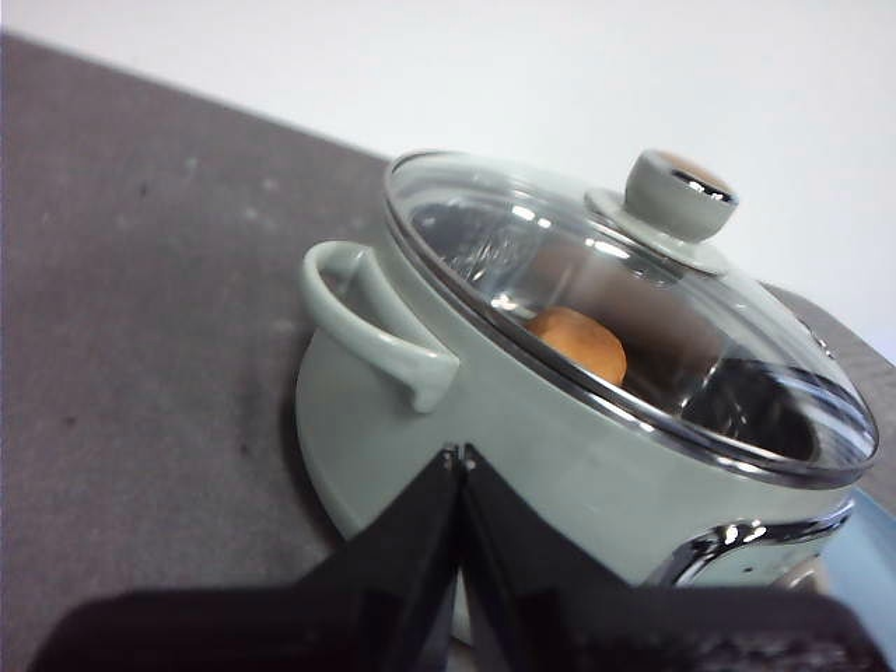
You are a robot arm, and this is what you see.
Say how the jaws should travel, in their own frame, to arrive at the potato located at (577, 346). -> 0.058 meters to the right, 0.041 meters down, 0.174 meters forward
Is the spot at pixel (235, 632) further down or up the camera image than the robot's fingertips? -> Down
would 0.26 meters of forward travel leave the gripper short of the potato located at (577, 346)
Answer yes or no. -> No
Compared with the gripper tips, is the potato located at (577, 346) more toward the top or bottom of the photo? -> Top
